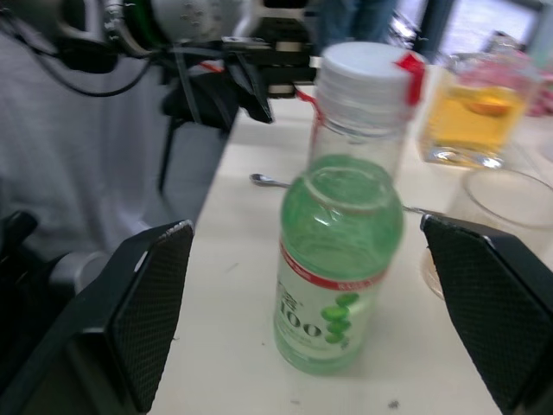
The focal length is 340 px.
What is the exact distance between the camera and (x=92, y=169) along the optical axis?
0.74 m

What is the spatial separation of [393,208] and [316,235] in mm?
37

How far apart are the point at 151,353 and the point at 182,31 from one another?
0.32m

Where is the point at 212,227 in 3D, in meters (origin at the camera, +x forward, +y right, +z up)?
(0.316, -0.059, -0.022)

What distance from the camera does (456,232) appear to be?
0.09 metres

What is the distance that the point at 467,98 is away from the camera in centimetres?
37.0

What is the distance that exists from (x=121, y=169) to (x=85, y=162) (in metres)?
0.14

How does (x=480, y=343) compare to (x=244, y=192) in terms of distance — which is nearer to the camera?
(x=480, y=343)

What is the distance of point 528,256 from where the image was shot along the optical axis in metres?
0.07

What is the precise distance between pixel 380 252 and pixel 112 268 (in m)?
0.12

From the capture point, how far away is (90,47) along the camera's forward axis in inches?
12.35

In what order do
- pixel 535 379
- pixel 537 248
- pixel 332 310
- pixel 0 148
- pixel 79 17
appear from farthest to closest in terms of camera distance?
pixel 0 148 > pixel 79 17 > pixel 537 248 > pixel 332 310 > pixel 535 379

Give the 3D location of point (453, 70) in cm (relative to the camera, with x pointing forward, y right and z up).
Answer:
(37.4, 19.8, 14.9)

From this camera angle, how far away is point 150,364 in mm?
70

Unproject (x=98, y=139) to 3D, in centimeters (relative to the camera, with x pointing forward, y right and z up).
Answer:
(72.5, -38.5, 13.8)

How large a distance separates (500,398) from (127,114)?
2.831 ft

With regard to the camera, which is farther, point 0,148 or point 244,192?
point 0,148

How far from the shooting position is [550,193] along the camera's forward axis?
234mm

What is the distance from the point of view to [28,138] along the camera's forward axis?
610mm

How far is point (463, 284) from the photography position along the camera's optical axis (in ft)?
0.27

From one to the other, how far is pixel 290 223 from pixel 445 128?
1.047 feet

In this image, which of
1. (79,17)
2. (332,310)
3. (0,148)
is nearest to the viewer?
(332,310)

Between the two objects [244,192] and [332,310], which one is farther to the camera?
[244,192]
